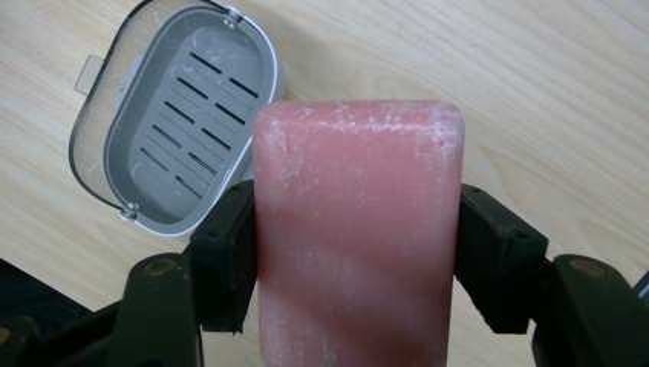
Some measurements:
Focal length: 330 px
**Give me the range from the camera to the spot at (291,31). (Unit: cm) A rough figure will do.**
21 cm

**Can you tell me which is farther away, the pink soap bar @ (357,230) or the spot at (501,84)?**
the spot at (501,84)

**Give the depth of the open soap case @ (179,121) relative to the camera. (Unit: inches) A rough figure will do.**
8 in

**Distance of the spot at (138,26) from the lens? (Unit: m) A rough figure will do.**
0.17 m

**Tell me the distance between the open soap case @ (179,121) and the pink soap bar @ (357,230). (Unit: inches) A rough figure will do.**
6 in

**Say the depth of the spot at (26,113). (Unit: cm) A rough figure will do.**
23 cm

